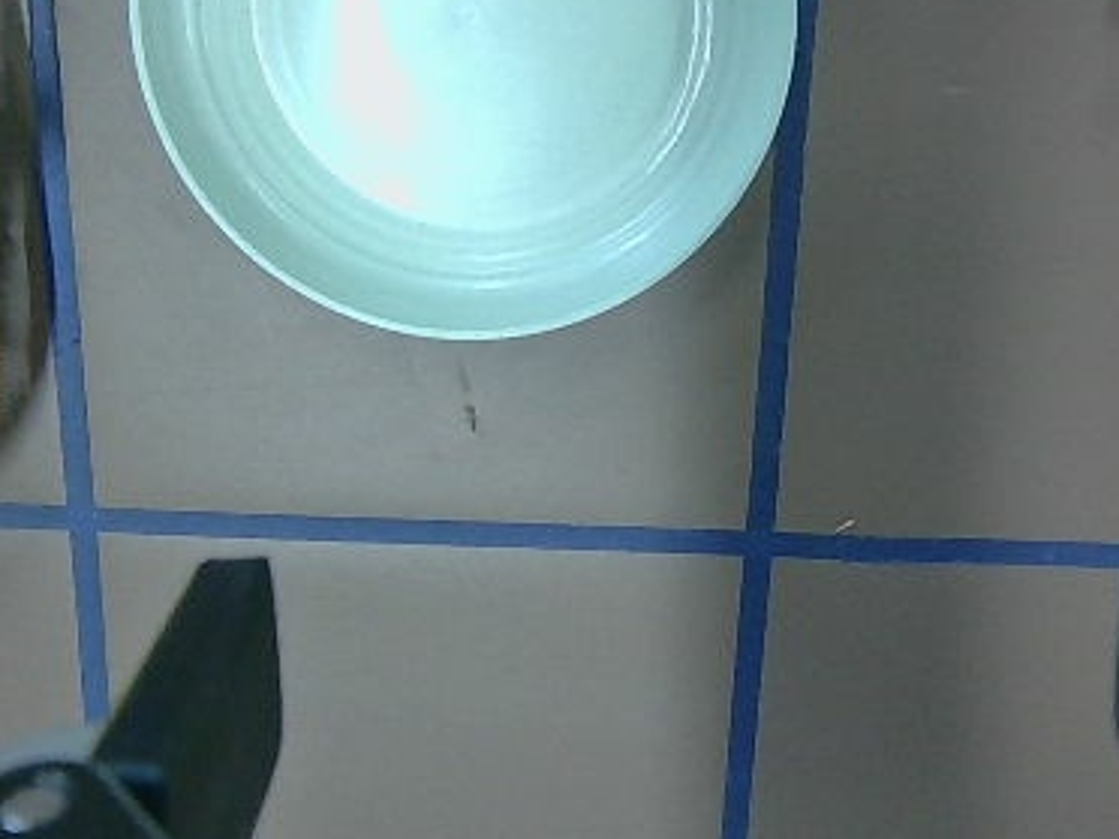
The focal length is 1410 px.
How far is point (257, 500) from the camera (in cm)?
49.2
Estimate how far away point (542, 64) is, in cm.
43.8
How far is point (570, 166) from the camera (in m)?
0.446
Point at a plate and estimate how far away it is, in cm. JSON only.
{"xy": [467, 4], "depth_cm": 43.3}
